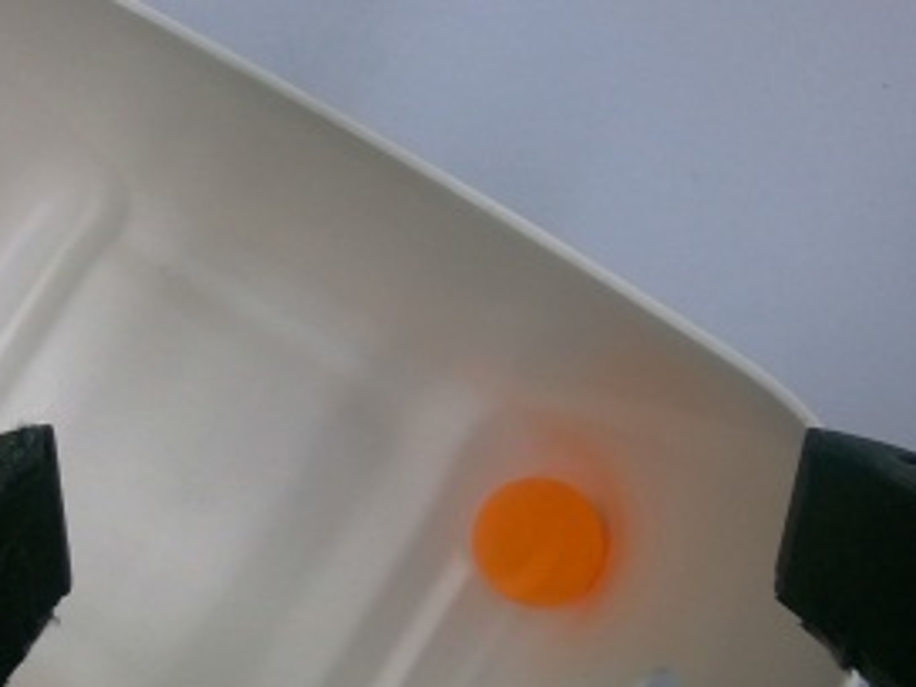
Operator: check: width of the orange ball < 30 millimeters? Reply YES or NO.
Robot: NO.
